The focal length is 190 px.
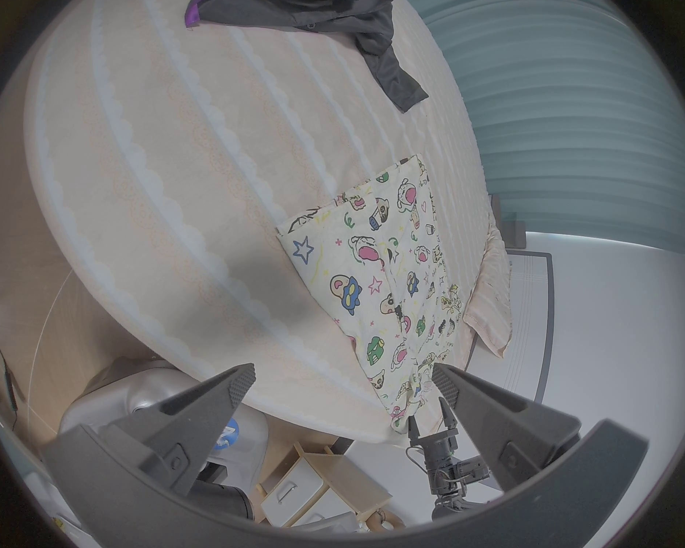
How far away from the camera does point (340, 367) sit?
249 millimetres

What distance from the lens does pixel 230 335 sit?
15.4cm

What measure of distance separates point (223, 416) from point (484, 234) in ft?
3.83

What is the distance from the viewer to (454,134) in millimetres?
517

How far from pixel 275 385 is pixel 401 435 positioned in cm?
53.8

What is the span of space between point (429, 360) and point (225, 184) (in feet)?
1.87

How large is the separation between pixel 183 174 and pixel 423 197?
0.39 meters

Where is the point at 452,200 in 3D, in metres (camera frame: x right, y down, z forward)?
(0.324, -0.217, 0.487)

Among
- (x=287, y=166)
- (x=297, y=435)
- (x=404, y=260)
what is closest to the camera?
(x=287, y=166)

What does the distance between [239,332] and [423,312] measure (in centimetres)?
36.8

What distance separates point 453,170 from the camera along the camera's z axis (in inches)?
19.42

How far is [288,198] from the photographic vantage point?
18.1 centimetres

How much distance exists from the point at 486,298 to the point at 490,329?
0.17 meters

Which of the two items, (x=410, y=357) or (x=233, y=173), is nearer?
(x=233, y=173)

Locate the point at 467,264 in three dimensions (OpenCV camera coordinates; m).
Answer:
(0.476, -0.037, 0.641)

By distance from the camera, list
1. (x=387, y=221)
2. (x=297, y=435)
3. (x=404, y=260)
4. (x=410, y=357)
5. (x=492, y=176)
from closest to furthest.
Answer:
(x=387, y=221), (x=404, y=260), (x=410, y=357), (x=297, y=435), (x=492, y=176)

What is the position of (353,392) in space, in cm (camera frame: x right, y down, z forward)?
(1.8, 19.1, 27.5)

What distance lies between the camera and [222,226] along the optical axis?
5.62 inches

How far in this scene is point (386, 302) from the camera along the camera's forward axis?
0.29 metres

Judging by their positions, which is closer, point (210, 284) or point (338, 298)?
point (210, 284)

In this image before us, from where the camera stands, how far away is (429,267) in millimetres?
395

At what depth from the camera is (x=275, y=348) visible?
184mm

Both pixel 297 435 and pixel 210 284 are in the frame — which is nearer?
pixel 210 284
